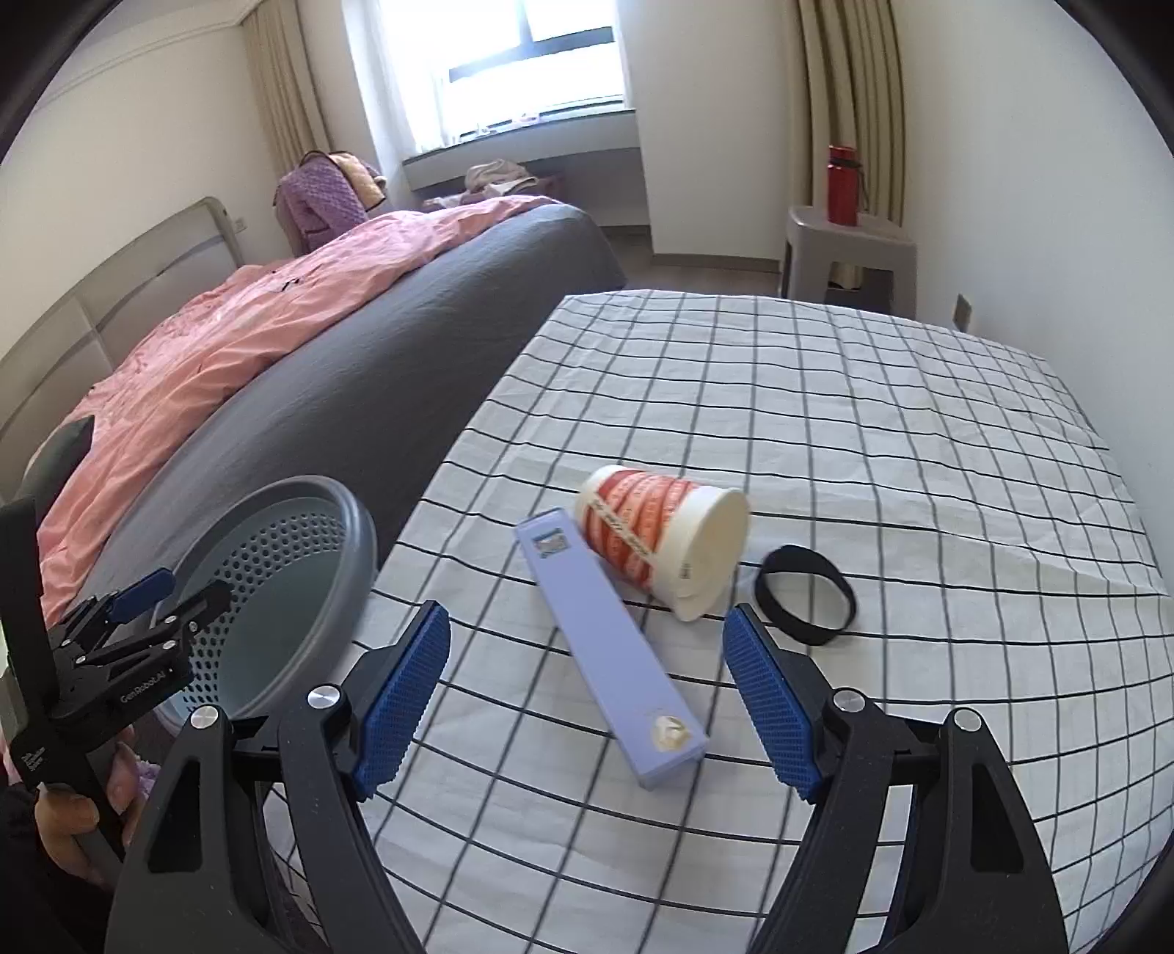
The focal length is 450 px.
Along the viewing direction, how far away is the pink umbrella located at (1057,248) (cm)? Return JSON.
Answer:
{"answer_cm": null}
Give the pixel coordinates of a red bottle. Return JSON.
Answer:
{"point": [842, 184]}
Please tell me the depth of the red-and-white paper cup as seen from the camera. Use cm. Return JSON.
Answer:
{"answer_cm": 20.7}
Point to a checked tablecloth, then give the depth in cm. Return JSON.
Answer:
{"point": [881, 412], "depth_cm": 32.7}
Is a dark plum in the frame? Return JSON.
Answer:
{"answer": false}
